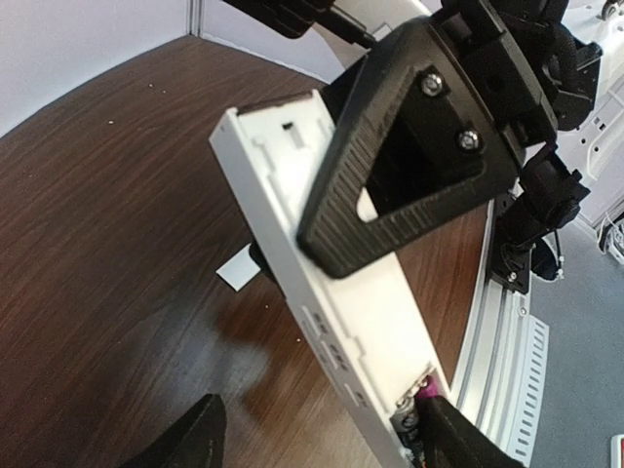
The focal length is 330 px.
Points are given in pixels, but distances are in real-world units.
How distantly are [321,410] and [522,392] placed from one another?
227 millimetres

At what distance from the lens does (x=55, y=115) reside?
0.38m

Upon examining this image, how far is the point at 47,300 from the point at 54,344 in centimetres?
4.7

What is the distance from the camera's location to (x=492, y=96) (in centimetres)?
9.3

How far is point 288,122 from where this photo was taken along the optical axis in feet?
0.26

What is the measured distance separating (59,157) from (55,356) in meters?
0.27

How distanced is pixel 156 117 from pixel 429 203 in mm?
454

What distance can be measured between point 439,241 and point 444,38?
1.083 feet

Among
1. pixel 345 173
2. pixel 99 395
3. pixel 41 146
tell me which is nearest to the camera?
pixel 345 173

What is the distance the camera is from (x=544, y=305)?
37.1cm

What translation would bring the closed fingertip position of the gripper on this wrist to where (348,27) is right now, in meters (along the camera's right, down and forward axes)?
(0.010, -0.138, 0.017)

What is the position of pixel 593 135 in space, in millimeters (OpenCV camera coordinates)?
(299, -120, 261)

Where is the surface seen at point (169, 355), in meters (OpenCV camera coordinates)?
(-0.128, 0.094, 0.247)

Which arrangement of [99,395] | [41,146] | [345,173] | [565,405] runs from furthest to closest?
[41,146], [565,405], [99,395], [345,173]

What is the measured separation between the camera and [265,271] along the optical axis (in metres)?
0.10

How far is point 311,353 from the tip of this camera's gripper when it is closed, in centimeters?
19.1

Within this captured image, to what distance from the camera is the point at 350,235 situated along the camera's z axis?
0.248ft

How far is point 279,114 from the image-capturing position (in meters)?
0.08

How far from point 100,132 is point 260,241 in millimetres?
441

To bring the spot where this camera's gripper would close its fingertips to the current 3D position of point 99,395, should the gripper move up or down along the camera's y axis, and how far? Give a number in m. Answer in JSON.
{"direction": "down", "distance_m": 0.072}

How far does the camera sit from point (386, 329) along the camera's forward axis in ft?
0.28

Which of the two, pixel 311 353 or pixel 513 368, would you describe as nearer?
pixel 311 353

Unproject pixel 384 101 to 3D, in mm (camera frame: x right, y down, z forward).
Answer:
(17, -37, 79)

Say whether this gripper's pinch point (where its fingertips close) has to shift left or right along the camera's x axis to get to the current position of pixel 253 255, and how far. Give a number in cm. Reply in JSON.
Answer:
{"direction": "left", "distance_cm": 2.2}

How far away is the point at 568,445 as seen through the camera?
0.849ft

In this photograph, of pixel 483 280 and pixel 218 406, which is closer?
pixel 218 406

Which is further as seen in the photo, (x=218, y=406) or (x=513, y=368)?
(x=513, y=368)
